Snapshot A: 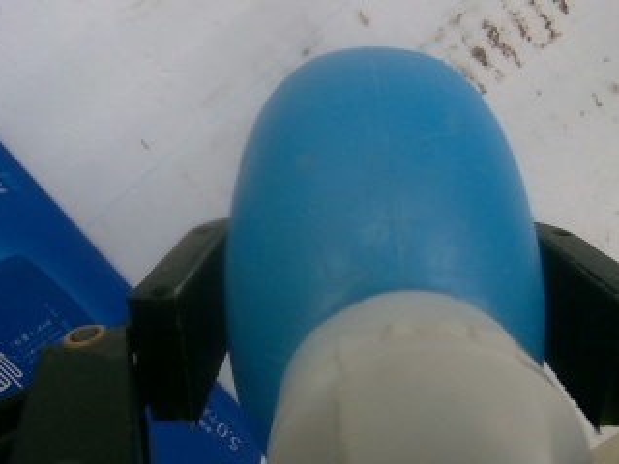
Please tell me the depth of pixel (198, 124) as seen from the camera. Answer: 215 millimetres
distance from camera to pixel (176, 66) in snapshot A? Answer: 209 millimetres
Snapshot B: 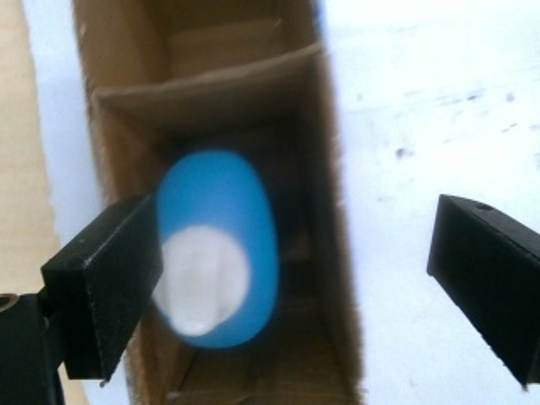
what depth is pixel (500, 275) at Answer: 78 millimetres
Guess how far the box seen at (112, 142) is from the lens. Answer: 157 millimetres
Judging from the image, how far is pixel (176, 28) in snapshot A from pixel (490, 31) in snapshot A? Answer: 152 millimetres
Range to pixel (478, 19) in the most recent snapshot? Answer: 310 millimetres
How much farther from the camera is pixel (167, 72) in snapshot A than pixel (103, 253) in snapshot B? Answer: 140 millimetres
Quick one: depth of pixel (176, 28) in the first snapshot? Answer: 205 millimetres
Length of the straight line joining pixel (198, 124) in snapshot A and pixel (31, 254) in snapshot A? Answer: 95 millimetres
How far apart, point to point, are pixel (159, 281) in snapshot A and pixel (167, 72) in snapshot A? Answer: 165 millimetres
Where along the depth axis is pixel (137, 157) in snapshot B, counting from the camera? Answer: 186 millimetres
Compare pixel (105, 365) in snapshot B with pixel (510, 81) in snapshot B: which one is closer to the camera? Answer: Pixel (105, 365) in snapshot B
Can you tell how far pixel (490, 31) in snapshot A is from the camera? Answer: 199 millimetres
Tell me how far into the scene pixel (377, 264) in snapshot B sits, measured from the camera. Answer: 313 millimetres
